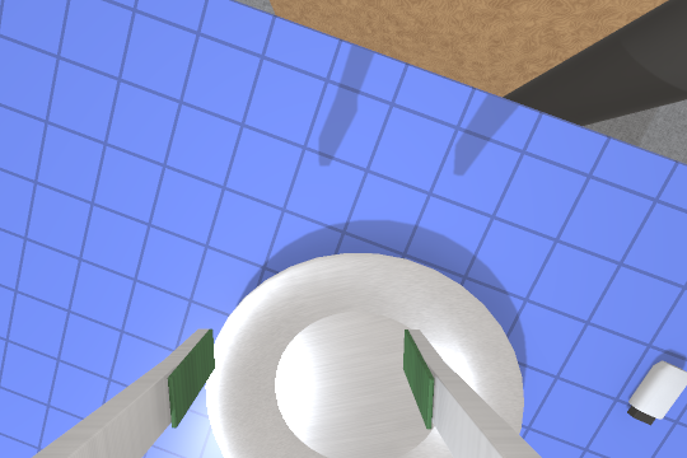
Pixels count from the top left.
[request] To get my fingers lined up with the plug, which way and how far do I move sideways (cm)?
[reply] right: 24.1
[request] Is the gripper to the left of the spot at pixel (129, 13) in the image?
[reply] no
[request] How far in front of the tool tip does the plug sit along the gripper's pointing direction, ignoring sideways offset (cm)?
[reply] 6.5
